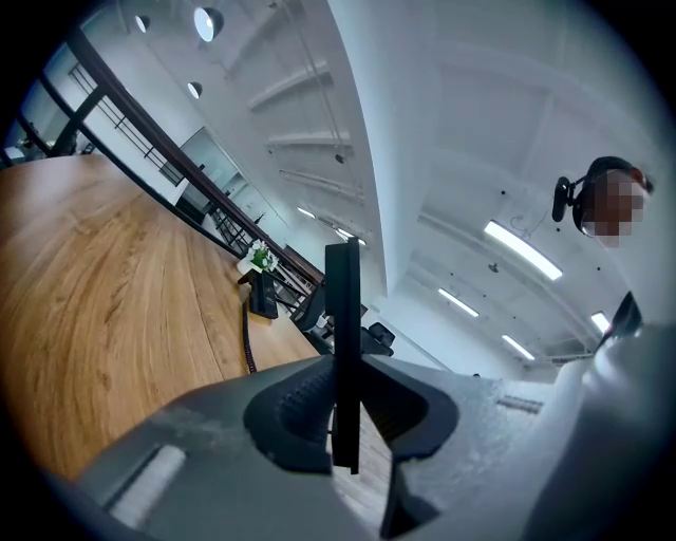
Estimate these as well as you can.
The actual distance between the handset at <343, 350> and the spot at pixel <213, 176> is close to 7.41 m.
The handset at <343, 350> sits 0.10 m from the camera.
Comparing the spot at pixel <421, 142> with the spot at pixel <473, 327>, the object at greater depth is the spot at pixel <473, 327>.
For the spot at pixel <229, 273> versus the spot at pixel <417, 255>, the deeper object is the spot at pixel <417, 255>.
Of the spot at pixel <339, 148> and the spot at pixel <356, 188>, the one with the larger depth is the spot at pixel <356, 188>.
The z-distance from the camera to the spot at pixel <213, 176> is 4.44 m.
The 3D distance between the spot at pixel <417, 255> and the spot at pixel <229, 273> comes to 4.55 m.
